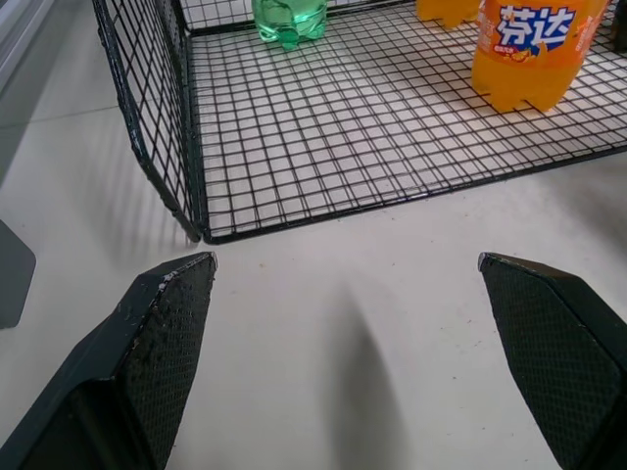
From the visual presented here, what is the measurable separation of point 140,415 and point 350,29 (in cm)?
36.1

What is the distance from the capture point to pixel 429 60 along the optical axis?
0.974ft

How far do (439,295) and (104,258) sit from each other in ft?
0.51

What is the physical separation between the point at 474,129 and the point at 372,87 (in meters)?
0.08

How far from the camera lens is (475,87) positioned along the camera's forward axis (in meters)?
0.26

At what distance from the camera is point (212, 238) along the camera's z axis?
18.9 cm

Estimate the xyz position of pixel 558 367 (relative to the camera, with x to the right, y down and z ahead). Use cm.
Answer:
(4.5, 2.4, 7.0)

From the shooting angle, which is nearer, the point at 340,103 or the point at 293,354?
the point at 293,354

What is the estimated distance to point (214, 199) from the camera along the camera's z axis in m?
0.21

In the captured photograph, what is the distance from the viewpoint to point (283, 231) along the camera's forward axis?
18.8cm

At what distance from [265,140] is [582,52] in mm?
187

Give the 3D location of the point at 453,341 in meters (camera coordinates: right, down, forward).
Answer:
(0.052, 0.039, 0.144)

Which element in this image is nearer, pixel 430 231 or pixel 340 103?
pixel 430 231

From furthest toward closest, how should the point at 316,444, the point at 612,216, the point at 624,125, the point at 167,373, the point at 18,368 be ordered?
the point at 624,125
the point at 612,216
the point at 18,368
the point at 316,444
the point at 167,373

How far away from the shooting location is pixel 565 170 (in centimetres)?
20.4

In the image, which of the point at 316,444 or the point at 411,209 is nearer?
the point at 316,444

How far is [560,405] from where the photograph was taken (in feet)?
0.23

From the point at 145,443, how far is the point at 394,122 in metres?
0.23

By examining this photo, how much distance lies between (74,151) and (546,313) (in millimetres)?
277

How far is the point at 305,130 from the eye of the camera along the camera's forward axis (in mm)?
246

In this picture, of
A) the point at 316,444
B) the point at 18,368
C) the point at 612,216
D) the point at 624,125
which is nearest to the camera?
the point at 316,444

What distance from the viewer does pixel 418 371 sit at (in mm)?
137

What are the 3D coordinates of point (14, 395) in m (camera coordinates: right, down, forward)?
(-0.112, 0.060, 0.143)
